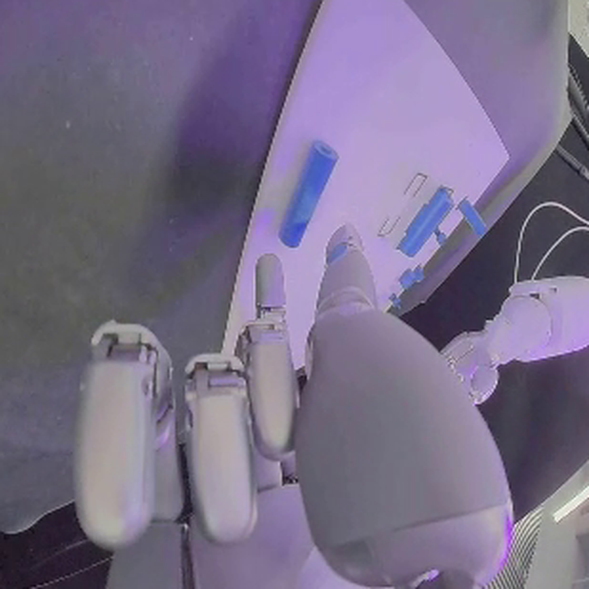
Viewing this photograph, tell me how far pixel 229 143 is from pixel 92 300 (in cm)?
9.3

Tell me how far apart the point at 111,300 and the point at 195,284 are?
51mm

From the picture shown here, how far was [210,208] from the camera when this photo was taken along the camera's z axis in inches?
4.98

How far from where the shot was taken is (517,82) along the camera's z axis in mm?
165

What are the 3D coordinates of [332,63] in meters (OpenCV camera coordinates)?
(0.015, -0.082, 0.098)

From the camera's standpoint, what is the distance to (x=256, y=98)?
0.099 meters

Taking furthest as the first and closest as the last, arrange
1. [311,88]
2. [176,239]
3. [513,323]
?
[513,323] → [176,239] → [311,88]

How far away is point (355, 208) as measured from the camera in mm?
185

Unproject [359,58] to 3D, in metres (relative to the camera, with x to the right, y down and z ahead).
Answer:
(0.027, -0.089, 0.101)

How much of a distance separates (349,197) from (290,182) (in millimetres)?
54

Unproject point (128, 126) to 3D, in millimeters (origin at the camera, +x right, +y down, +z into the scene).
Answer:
(-60, -49, 77)

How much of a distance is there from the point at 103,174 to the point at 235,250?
0.281 feet

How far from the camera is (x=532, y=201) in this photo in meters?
0.529

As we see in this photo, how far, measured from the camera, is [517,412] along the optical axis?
0.706 meters

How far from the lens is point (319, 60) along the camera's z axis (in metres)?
0.095

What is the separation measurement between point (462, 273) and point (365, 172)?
0.760 metres

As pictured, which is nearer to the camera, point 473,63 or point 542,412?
point 473,63

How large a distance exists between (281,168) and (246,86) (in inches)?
1.62

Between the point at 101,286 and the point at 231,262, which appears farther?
the point at 231,262

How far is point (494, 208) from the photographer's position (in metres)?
0.465

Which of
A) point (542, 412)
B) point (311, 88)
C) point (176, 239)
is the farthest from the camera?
point (542, 412)

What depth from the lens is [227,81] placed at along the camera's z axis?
0.286 feet

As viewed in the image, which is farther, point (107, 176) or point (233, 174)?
point (233, 174)
